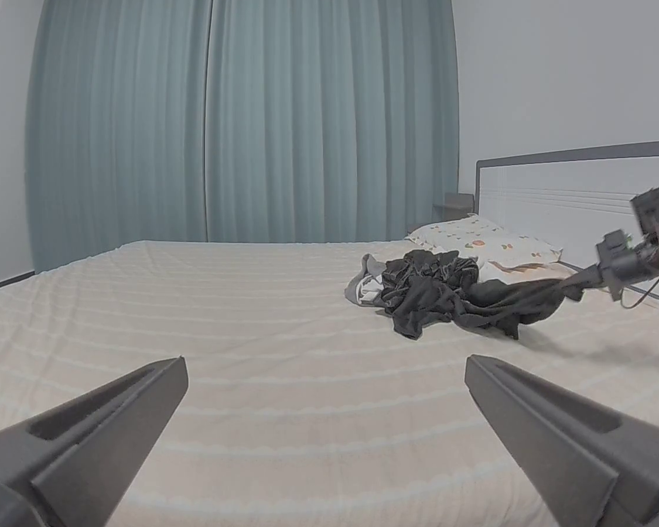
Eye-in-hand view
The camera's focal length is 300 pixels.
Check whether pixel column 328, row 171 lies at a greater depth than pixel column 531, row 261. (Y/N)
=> Y
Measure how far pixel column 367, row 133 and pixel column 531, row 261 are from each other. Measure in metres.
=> roughly 1.28 m
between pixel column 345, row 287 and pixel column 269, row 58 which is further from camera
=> pixel column 269, row 58
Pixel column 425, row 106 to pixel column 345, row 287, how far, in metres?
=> roughly 1.53 m
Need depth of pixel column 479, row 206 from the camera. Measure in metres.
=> roughly 1.64 m
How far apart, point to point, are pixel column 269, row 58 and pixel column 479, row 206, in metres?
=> roughly 1.62 m
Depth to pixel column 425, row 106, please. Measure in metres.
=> roughly 1.82 m
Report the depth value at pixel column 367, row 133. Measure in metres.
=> roughly 1.84 m
